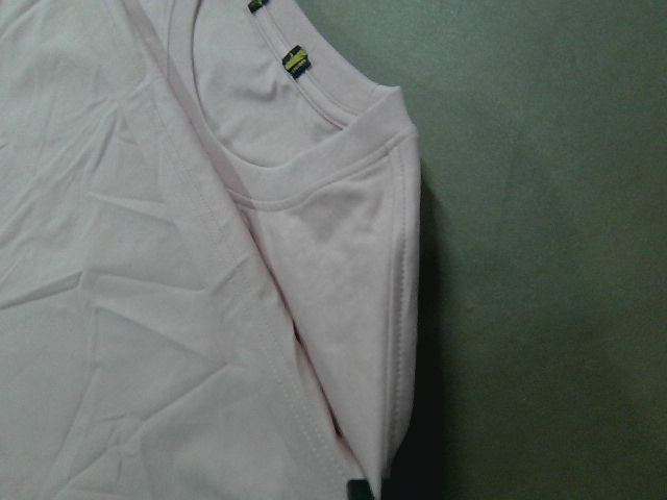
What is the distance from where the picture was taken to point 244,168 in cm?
24.2

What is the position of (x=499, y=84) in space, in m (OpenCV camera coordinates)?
(0.070, -0.070, 0.206)

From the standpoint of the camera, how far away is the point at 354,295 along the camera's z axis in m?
0.197

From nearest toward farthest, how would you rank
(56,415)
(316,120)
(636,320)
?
(636,320)
(316,120)
(56,415)

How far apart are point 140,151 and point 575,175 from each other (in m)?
0.217

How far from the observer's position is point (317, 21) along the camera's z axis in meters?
0.243

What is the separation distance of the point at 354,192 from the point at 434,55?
0.073 meters

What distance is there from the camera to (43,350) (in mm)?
269

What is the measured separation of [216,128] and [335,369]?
0.141 metres

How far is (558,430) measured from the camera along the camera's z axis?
0.582 ft

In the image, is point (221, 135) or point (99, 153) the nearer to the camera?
point (221, 135)

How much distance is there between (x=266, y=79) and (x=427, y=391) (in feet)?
0.556

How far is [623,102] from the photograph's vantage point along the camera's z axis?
18.8 cm

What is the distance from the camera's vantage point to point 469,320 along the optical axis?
19.4 cm

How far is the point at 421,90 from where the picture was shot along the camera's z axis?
0.218 m

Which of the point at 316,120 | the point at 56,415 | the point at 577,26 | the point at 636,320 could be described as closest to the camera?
the point at 636,320

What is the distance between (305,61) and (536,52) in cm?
10.7

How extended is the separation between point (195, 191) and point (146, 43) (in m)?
0.102

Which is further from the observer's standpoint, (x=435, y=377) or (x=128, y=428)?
(x=128, y=428)

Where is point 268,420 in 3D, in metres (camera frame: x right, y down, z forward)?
(-0.030, 0.077, 0.217)

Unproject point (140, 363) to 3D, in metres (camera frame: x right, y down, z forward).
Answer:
(-0.099, 0.058, 0.244)

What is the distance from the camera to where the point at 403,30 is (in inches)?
8.89

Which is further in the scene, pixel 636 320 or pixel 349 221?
pixel 349 221
